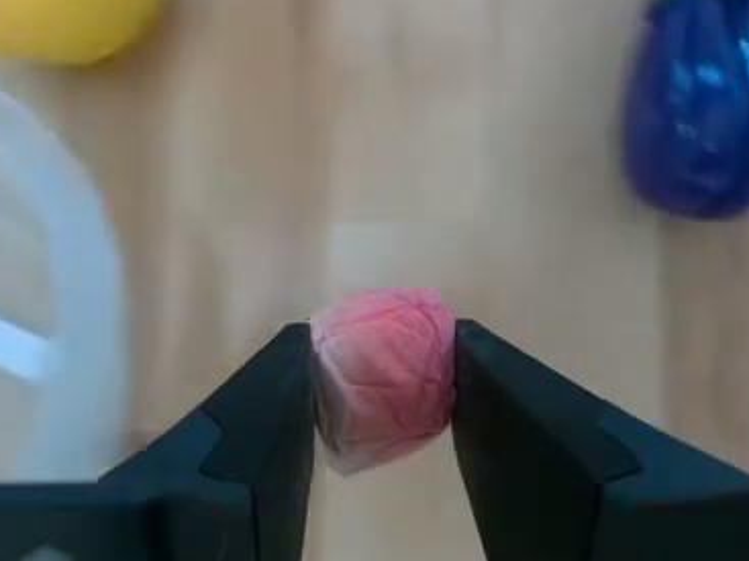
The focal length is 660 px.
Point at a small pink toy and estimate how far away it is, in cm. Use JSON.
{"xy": [384, 333], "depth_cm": 10.0}
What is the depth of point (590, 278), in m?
0.171
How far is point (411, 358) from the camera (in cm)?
9.8
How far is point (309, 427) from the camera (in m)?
0.087
